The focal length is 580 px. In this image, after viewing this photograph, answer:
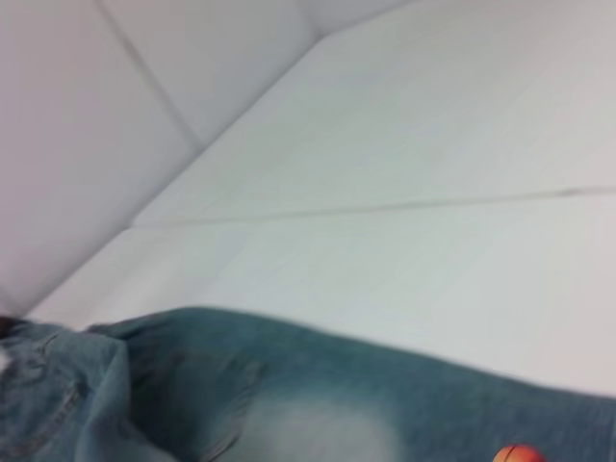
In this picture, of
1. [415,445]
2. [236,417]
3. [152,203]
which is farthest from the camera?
[152,203]

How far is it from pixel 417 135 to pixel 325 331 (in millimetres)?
290

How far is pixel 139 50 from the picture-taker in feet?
3.09

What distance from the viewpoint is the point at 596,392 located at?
27.7 cm

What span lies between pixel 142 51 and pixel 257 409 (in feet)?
2.41

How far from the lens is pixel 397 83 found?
0.80 m

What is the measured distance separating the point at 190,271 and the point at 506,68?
0.42m

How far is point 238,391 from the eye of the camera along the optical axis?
41.3 cm

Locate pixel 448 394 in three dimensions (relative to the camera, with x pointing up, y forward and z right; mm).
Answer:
(-87, 316, 72)

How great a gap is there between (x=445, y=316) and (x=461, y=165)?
0.20m

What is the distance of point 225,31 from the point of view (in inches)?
41.66

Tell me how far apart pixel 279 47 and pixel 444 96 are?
0.57 m

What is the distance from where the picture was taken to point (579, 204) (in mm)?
396

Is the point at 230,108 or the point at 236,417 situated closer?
the point at 236,417

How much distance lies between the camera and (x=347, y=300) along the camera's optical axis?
447 millimetres

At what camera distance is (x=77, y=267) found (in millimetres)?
885

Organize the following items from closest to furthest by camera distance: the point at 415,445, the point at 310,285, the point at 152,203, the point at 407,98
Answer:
the point at 415,445
the point at 310,285
the point at 407,98
the point at 152,203

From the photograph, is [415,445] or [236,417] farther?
[236,417]

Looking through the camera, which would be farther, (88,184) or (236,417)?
(88,184)

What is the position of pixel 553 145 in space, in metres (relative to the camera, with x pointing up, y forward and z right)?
(0.070, 0.472, 0.192)

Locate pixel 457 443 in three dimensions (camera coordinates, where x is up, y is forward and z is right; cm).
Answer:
(-10.3, 28.7, 7.0)

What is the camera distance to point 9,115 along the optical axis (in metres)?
0.81

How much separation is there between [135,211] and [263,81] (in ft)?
1.22
